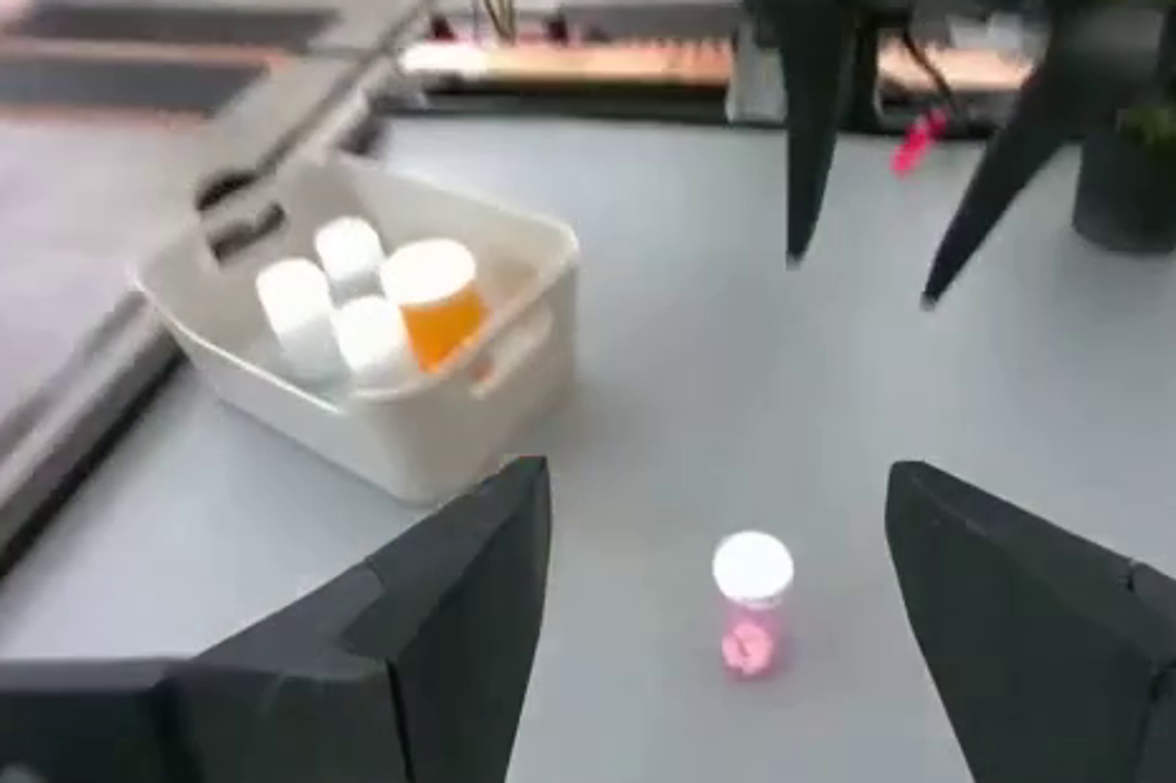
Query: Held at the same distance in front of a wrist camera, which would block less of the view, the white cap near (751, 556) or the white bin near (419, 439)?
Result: The white cap.
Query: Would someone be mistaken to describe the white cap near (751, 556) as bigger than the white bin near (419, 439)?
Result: Yes.
